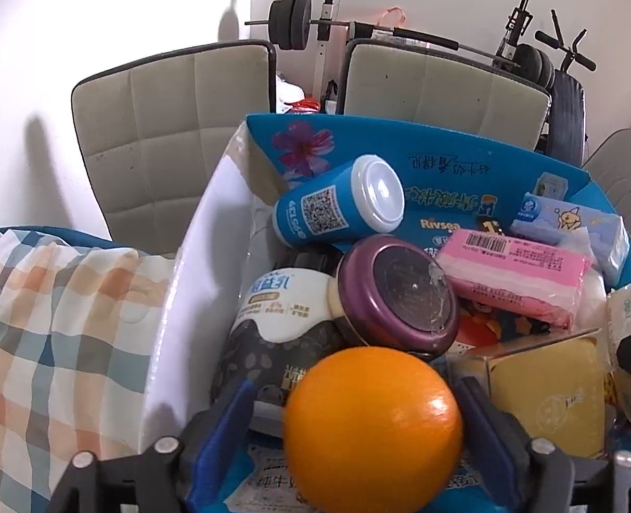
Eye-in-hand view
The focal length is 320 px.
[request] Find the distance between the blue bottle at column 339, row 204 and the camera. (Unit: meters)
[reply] 0.174 m
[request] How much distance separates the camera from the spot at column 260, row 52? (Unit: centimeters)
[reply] 42.7 cm
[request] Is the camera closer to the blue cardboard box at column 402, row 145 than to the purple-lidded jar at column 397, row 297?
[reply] No
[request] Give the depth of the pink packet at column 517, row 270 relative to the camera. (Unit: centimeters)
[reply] 15.6 cm
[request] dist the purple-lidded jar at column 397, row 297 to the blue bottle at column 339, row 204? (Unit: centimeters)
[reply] 6.2 cm
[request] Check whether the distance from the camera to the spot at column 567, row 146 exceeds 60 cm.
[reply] Yes
